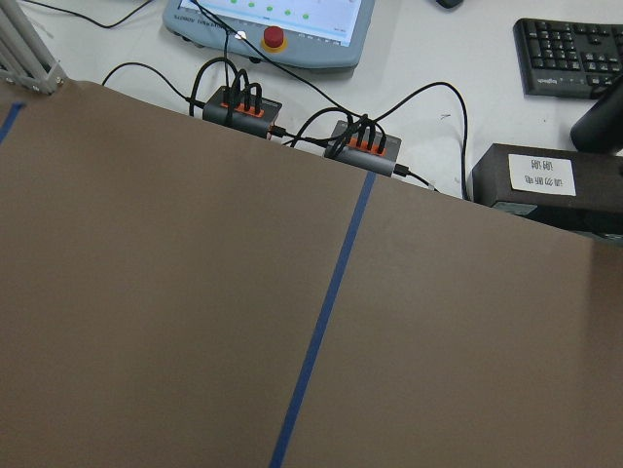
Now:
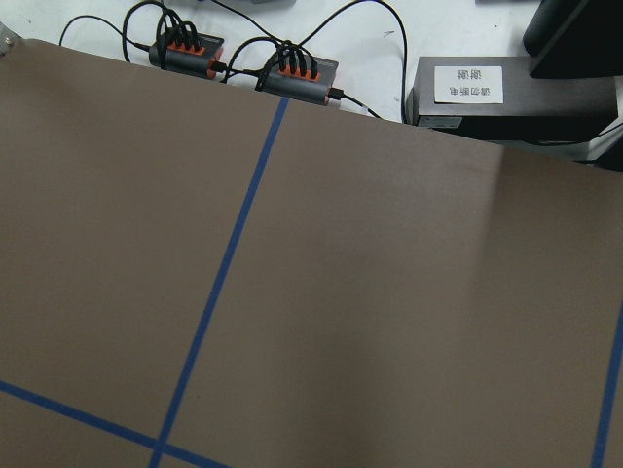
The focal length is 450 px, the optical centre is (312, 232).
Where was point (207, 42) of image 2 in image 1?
[265, 105]
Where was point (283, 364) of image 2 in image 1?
out of view
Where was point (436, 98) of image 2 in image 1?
[513, 185]
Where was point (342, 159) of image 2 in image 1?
[433, 239]
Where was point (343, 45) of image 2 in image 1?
[402, 123]
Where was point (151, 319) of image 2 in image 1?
[221, 411]
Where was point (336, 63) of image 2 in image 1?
[399, 140]
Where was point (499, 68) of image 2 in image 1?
[569, 162]
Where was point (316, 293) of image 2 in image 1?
[414, 387]
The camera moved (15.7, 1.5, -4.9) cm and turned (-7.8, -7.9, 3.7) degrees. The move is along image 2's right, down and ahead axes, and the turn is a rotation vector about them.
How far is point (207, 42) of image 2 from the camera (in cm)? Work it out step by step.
Match in image 1: (265, 105)
Lens distortion: small
Corrected for the turn = (265, 105) rotated by (7.8, 7.9, -3.7) degrees = (316, 38)
Parallax in x = 316 - 207 = 109 px
Pixels from centre = 316 - 312 = 4 px
Depth = (focal length * move right - pixels from centre * move ahead) / parallax = (450 * 15.7 - 4 * (-4.9)) / 109 = (7065 - (-19.6)) / 109 = 7084.6 / 109 = 65.0 cm
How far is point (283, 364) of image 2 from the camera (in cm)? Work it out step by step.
Match in image 1: out of view, so can't triangulate
Estimated depth ≈ 46.0 cm
